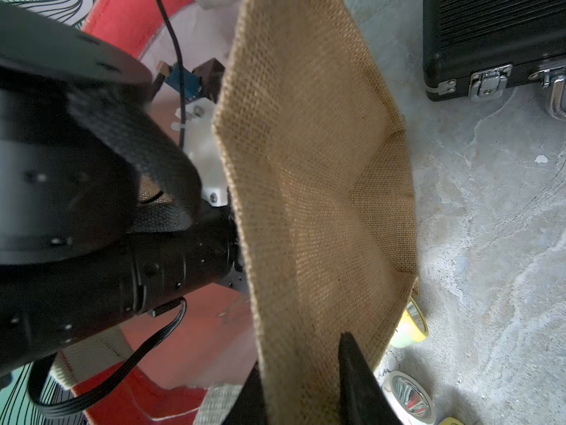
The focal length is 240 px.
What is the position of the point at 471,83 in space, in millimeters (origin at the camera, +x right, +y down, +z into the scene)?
(174, -111, 203)

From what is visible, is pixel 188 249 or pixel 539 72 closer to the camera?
pixel 188 249

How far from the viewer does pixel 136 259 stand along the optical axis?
12.5cm

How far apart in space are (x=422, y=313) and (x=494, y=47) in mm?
230

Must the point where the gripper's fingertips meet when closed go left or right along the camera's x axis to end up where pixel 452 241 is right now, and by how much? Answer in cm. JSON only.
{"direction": "right", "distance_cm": 16.4}

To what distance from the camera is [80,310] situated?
0.357 feet

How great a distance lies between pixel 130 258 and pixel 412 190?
0.820 feet

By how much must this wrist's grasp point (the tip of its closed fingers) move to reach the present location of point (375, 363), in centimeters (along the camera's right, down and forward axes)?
(3.6, 1.9, 1.8)

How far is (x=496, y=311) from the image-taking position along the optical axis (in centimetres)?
20.3

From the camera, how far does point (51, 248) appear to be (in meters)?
0.089

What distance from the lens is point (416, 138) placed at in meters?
0.256

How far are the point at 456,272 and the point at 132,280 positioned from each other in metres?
0.267

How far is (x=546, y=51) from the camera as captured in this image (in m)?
0.164

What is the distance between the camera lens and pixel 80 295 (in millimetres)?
108

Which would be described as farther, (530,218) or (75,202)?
(530,218)

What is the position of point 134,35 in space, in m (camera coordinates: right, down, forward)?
(-0.100, -0.112, 0.171)

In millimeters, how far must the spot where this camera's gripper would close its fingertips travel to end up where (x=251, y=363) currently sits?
142

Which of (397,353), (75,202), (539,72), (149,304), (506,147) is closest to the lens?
(75,202)

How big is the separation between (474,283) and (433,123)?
160mm

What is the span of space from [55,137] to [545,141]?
32.9 centimetres

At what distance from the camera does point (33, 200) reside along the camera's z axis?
0.079m

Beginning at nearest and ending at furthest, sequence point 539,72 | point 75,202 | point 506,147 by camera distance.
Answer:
1. point 75,202
2. point 539,72
3. point 506,147

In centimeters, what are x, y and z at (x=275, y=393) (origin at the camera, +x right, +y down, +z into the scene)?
(-0.2, 4.5, 6.5)

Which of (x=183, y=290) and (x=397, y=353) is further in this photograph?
(x=397, y=353)

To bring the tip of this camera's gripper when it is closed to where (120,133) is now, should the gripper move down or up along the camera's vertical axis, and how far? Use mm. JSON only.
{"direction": "up", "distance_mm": 73}

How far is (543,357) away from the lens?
182 mm

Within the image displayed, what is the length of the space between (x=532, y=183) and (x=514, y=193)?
1.5 centimetres
